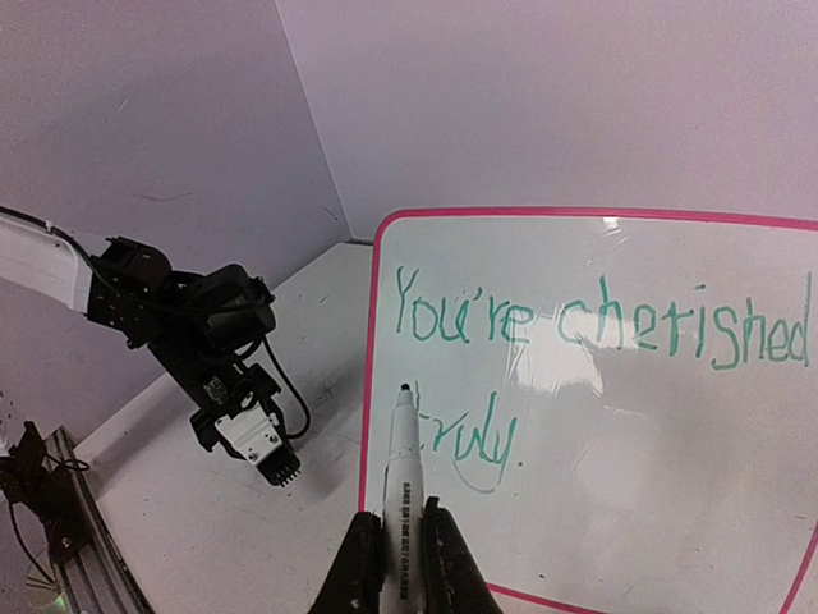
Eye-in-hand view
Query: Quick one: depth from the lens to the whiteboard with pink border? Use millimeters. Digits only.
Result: 240
